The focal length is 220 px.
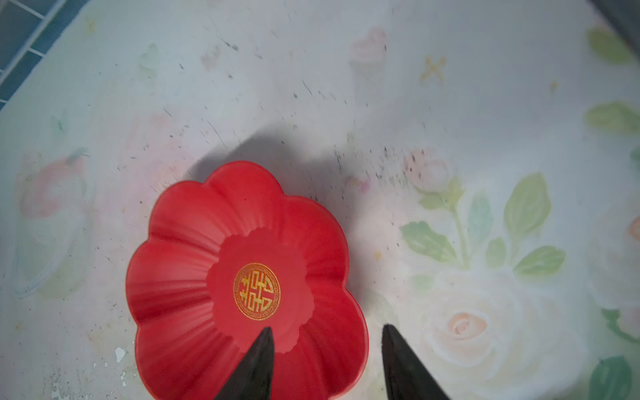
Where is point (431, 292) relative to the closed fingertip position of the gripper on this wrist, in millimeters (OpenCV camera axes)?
(99, 22, 117)

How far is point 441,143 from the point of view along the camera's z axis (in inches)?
8.32

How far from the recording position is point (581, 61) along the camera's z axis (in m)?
0.186

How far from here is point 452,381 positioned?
0.206 metres

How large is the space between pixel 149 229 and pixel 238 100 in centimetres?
16.6

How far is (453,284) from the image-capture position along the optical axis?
206 mm

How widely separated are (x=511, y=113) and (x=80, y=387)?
638 mm

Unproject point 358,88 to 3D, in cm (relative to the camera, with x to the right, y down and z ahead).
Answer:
(3.4, -11.7, 23.2)

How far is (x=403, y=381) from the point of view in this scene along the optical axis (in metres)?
0.069

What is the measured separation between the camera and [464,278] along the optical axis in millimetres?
204

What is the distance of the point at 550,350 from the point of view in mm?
188

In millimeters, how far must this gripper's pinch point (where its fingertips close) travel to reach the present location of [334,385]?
127

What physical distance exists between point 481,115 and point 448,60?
0.187 feet

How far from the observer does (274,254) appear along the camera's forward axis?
25.0cm

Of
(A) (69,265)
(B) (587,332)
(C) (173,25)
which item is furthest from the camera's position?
(A) (69,265)

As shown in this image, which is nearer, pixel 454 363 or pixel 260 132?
pixel 454 363

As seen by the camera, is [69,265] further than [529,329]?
Yes

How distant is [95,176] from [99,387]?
28.6 cm

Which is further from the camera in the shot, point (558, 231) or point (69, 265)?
point (69, 265)

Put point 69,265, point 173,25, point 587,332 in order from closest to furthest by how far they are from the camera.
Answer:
point 587,332
point 173,25
point 69,265

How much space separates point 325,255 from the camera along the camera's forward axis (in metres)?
0.215

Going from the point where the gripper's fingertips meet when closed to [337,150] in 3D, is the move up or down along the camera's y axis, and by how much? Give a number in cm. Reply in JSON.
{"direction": "up", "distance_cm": 10.8}

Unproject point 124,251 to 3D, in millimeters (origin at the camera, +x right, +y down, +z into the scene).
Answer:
(-281, 55, 314)

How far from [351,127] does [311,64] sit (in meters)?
0.082

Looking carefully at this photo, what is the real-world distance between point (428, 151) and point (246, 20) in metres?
0.256

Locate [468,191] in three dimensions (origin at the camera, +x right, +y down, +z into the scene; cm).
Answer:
(13.0, -1.5, 20.5)

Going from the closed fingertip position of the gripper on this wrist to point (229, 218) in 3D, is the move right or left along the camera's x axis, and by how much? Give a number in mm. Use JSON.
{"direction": "left", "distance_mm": 106}
